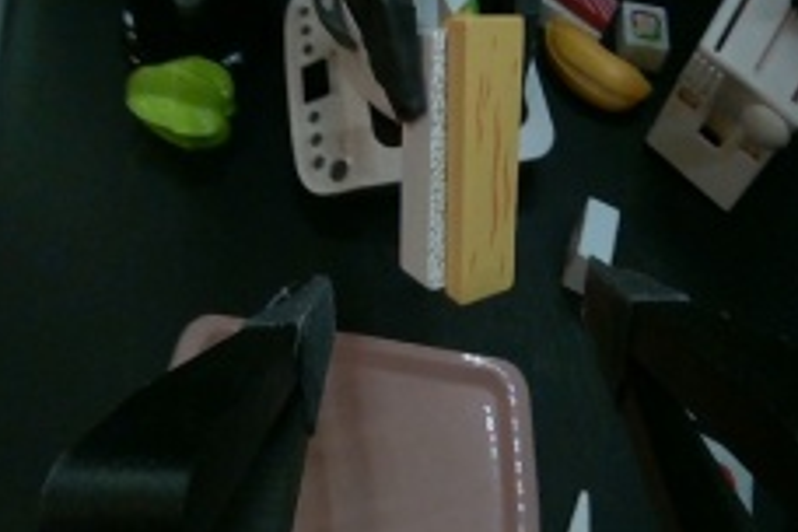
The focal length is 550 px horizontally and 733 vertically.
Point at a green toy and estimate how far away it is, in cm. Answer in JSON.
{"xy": [183, 99], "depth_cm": 39.1}
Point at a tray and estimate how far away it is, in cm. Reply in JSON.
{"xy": [369, 484], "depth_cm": 33.2}
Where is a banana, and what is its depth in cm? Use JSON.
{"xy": [607, 64], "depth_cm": 44.5}
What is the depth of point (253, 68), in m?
0.46
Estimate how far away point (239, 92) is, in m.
0.45
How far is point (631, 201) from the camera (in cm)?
42.2
